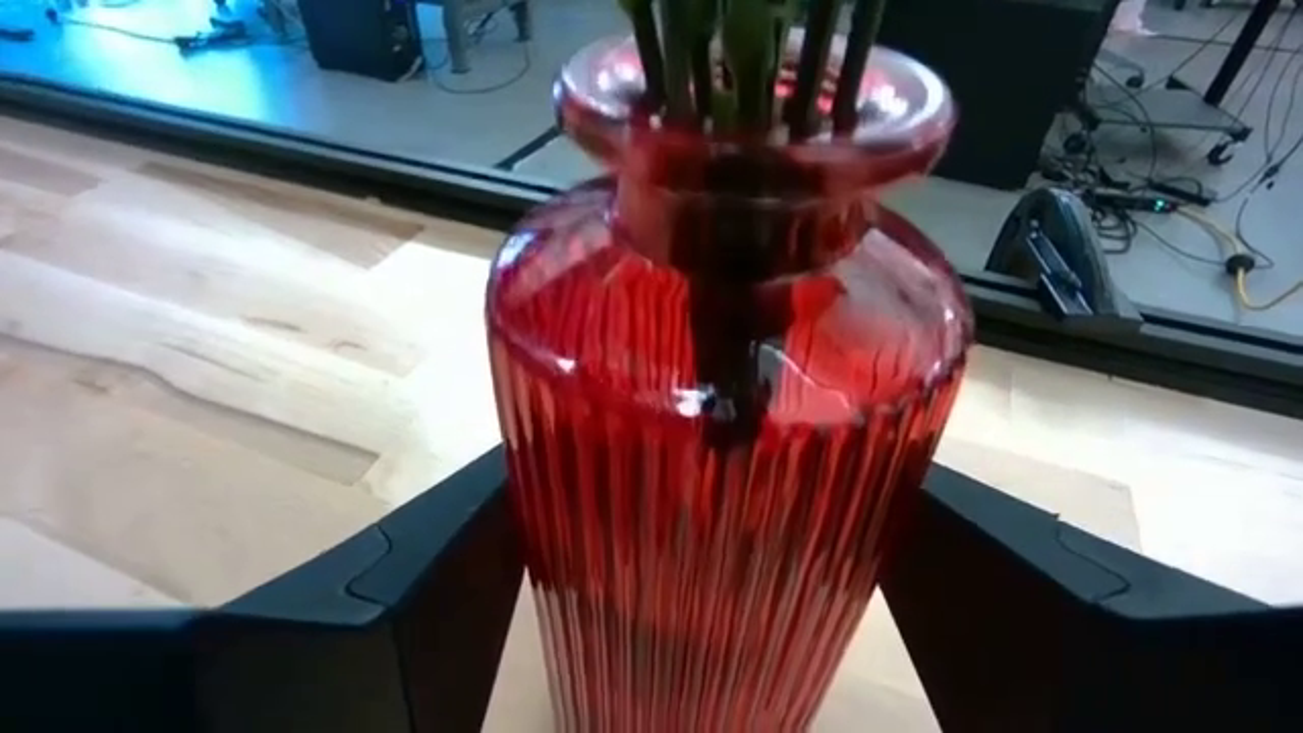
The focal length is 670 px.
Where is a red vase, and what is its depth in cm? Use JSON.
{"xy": [729, 322], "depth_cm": 6.4}
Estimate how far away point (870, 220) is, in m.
0.073
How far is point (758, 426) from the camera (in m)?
0.061
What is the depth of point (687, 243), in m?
0.062
